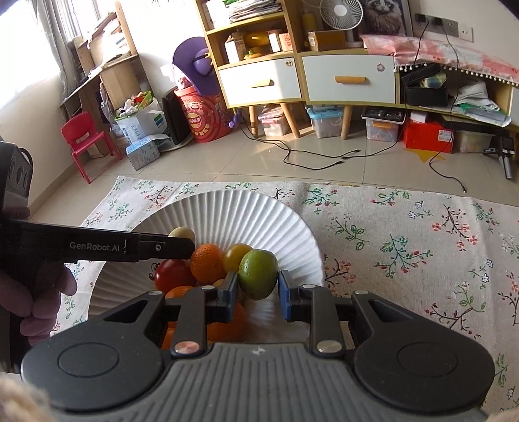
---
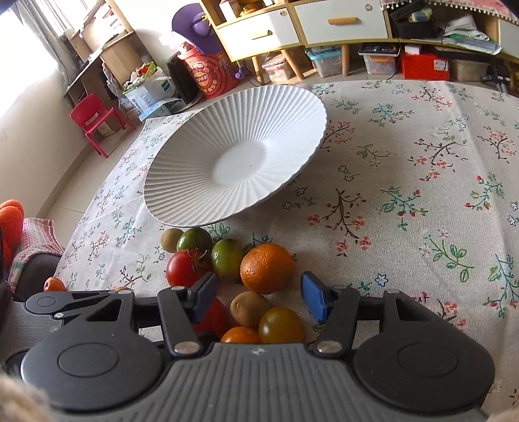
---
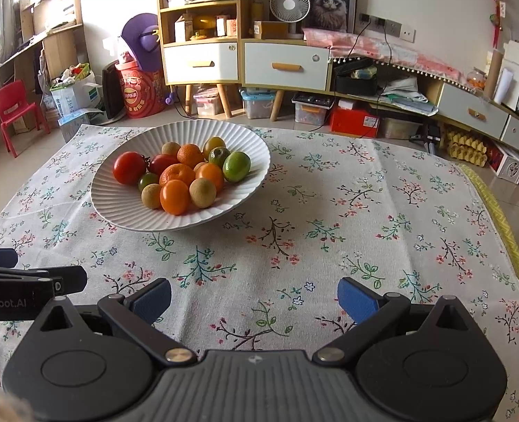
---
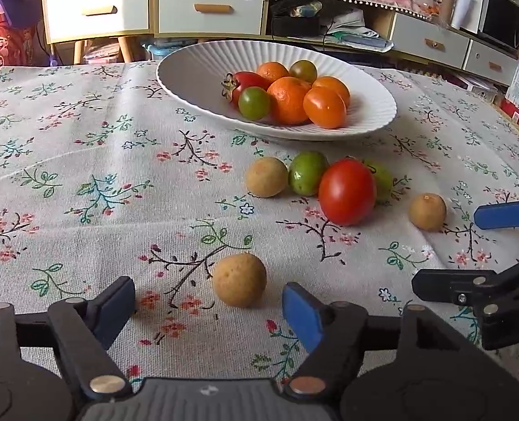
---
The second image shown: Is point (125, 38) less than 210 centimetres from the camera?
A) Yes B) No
A
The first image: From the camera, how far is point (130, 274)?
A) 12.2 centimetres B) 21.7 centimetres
B
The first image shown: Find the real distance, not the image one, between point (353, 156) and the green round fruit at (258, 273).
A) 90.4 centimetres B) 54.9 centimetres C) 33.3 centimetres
A
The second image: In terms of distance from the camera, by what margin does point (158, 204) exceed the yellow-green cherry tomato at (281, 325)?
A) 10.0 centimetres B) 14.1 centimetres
A
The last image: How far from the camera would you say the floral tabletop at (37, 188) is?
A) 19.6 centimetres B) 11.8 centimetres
A
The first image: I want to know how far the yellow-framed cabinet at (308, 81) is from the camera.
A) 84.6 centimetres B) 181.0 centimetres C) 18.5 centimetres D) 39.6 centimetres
A
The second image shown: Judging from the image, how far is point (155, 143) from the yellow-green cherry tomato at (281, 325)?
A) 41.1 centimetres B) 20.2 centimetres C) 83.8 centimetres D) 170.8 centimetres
A
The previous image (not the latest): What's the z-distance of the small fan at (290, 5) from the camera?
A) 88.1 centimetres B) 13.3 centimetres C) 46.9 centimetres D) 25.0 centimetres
A
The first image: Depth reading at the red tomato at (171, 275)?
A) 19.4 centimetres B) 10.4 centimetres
A
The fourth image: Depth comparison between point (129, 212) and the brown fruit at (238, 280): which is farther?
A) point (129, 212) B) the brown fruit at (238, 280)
A
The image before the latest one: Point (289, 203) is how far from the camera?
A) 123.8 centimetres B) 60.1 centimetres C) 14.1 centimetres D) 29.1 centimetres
D
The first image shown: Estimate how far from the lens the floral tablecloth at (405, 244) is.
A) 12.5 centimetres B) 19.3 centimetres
B
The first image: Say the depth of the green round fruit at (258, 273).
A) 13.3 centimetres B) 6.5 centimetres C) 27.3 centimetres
A
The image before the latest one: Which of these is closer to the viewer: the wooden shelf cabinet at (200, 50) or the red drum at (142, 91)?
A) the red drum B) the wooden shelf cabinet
B
